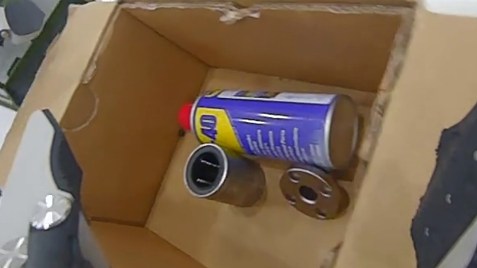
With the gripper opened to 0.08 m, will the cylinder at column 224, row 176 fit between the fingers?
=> yes
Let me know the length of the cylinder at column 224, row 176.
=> about 8.2 cm
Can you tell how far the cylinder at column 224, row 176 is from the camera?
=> about 34.6 cm
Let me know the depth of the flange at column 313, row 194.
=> about 34.6 cm
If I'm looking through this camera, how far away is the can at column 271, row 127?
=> about 34.3 cm
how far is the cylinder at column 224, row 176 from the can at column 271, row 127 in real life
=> about 6.0 cm
